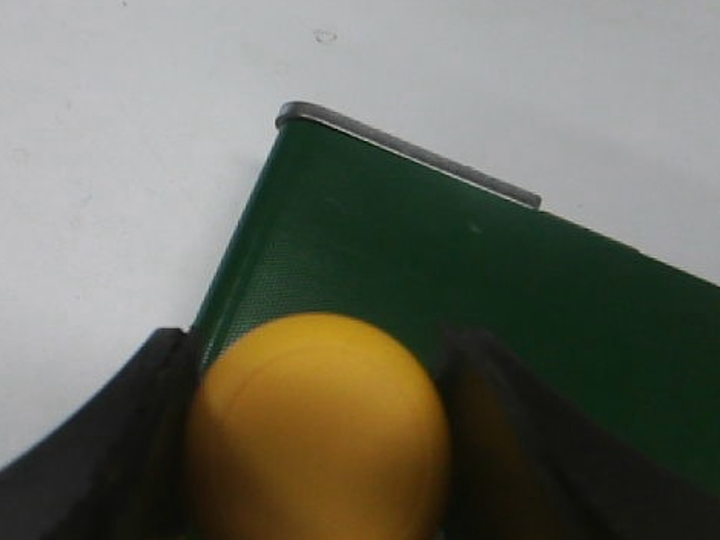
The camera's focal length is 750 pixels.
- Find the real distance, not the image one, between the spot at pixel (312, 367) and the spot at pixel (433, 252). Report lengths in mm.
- about 114 mm
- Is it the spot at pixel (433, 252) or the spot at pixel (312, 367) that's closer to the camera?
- the spot at pixel (312, 367)
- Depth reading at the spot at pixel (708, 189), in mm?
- about 318 mm
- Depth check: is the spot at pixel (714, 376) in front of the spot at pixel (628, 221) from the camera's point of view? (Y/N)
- Y
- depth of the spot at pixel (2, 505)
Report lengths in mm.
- about 71 mm
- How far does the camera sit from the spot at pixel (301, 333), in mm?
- about 110 mm
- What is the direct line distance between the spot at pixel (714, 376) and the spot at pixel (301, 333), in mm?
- about 156 mm
